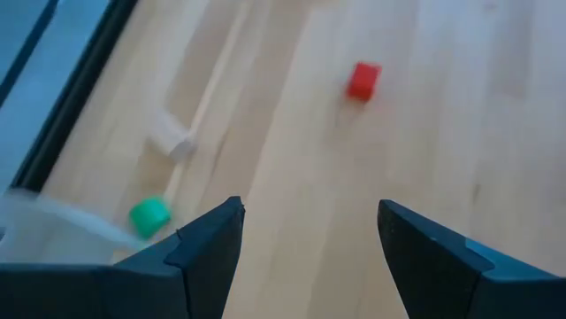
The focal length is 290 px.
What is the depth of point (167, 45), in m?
0.388
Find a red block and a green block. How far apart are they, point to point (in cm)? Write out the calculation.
Red block: at (366, 71), depth ≈ 33.2 cm
Green block: at (150, 213), depth ≈ 30.4 cm
Offset across the image ≈ 28.6 cm
Depth offset = 33.2 − 30.4 = 2.8 cm
Total distance = √(offset across the image² + depth offset²) = √(28.6² + 2.8²) = 28.7 cm
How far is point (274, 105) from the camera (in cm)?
35.1
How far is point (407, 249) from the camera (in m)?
0.084
